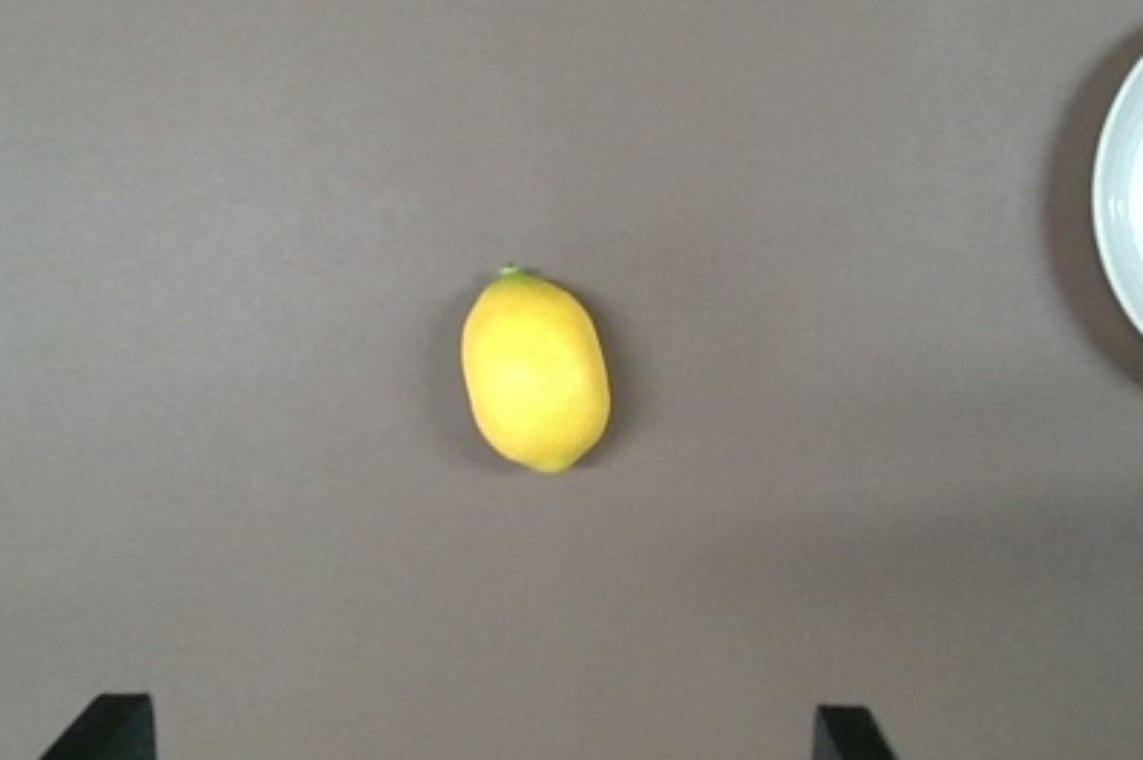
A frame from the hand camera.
(1) Quick one: depth of the lemon? Roughly is fine. Reply in plain English.
Solution: Seen from the camera, the lemon lies at a depth of 47 centimetres.
(2) Quick one: depth of the beige plate? Roughly is fine. Reply in plain English.
Solution: Seen from the camera, the beige plate lies at a depth of 51 centimetres.
(3) What is the longest dimension of the lemon? Roughly is fine. Reply in plain English.
Solution: The real-world length of the lemon comes to approximately 9 centimetres.
(4) Can you estimate how wide the lemon actually is? Roughly is fine. Reply in plain English.
Solution: The estimated width of the lemon is 6 centimetres.
